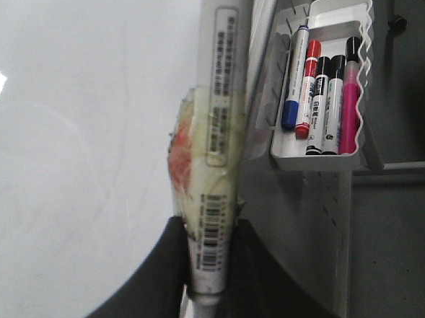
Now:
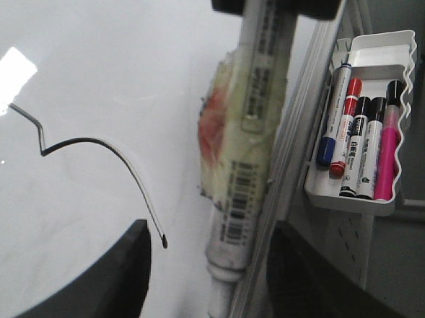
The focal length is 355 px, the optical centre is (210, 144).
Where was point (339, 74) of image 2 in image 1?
[297, 37]
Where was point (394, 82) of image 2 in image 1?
[351, 38]
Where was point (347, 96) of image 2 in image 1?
[307, 58]
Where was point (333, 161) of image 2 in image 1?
[298, 123]
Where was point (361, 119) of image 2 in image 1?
[322, 78]
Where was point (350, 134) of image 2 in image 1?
[312, 95]
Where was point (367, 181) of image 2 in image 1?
[331, 137]
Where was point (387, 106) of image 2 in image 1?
[347, 63]
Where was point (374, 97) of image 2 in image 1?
[333, 56]
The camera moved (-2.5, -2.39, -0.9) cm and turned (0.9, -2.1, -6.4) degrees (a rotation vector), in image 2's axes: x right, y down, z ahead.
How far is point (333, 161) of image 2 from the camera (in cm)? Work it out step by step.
In image 1: (298, 123)
Lens distortion: small
Corrected for the turn = (298, 123) rotated by (-0.9, 2.1, 6.4) degrees = (313, 139)
Disparity in y = 139 - 161 = -22 px
Pixels from centre = 139 - 144 = -5 px
Depth = (focal length * move down - pixels from centre * move ahead) / disparity = (355 * (-2.39) - (-5) * (-0.9)) / (-22) = (-848.45 - 4.5) / (-22) = -852.95 / (-22) = 38.8 cm
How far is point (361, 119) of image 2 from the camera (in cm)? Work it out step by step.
In image 1: (322, 78)
Lens distortion: small
Corrected for the turn = (322, 78) rotated by (-0.9, 2.1, 6.4) degrees = (343, 97)
Disparity in y = 97 - 119 = -22 px
Pixels from centre = 97 - 144 = -47 px
Depth = (focal length * move down - pixels from centre * move ahead) / disparity = (355 * (-2.39) - (-47) * (-0.9)) / (-22) = (-848.45 - 42.3) / (-22) = -890.75 / (-22) = 40.5 cm
